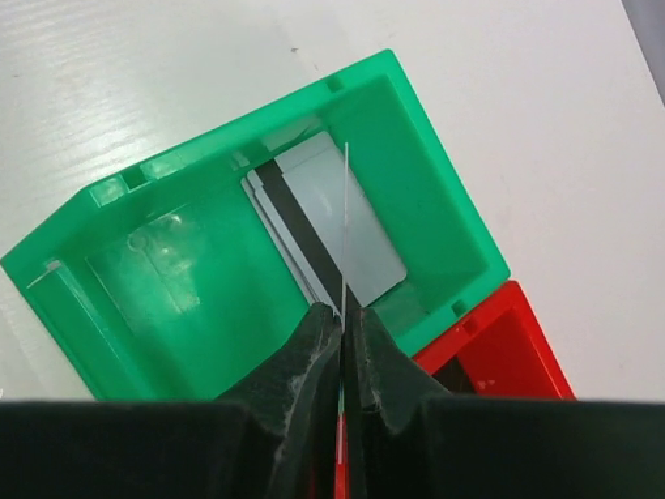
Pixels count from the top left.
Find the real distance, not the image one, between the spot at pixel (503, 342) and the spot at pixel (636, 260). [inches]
8.0
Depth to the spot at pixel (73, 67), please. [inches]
9.9
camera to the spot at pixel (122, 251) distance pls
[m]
0.249
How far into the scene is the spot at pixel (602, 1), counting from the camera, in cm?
39.8
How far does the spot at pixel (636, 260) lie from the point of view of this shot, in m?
0.383
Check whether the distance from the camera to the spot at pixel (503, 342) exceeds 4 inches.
yep
